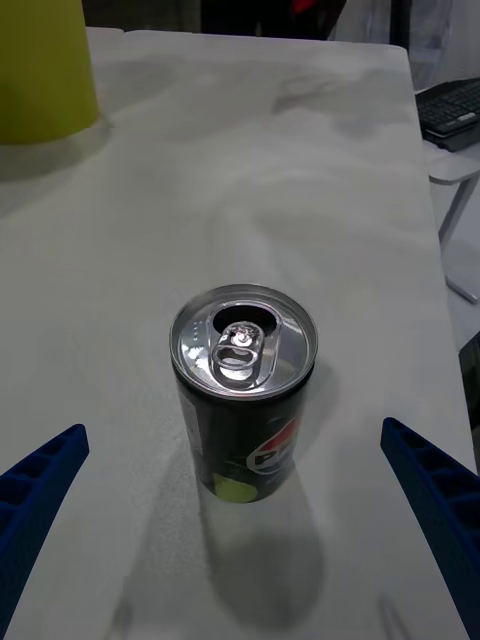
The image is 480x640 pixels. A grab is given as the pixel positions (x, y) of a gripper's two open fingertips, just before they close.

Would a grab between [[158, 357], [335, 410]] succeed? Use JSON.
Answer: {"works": true}

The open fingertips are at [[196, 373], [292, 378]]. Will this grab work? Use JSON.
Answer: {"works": false, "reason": "too_narrow"}

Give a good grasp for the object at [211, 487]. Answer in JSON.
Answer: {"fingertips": [[151, 381], [336, 383]]}

